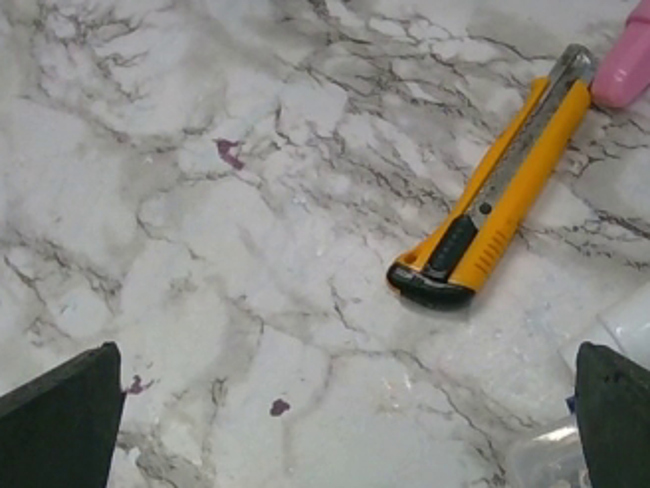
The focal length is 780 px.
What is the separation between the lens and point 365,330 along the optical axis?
0.36 m

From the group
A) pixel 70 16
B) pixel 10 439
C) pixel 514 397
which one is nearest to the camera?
pixel 10 439

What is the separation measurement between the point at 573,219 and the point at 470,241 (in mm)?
49

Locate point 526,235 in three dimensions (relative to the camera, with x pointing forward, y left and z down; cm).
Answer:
(34.7, -9.1, -0.4)

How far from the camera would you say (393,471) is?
1.066 feet

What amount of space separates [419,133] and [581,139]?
80mm

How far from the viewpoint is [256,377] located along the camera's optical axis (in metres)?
0.37

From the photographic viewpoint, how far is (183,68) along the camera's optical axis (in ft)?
1.53

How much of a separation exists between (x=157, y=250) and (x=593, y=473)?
318 millimetres

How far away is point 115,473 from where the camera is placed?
1.222 feet

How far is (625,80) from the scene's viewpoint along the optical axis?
33.7 centimetres

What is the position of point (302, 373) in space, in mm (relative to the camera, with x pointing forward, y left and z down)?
(359, 10, 60)

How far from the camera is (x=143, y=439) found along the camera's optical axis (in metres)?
0.38

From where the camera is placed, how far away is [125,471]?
371 millimetres

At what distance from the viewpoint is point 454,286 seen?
332 mm

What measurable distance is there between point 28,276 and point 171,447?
143mm

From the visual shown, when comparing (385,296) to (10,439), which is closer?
(10,439)

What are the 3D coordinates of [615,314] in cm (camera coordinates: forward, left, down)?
(29.3, -11.2, 2.7)

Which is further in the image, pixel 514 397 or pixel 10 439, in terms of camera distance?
pixel 514 397

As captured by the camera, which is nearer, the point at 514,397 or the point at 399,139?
the point at 514,397

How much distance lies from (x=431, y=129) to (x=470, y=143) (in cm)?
2.3

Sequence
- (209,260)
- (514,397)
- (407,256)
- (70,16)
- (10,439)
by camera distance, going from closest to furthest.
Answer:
(10,439) → (514,397) → (407,256) → (209,260) → (70,16)

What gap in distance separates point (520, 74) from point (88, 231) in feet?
0.81
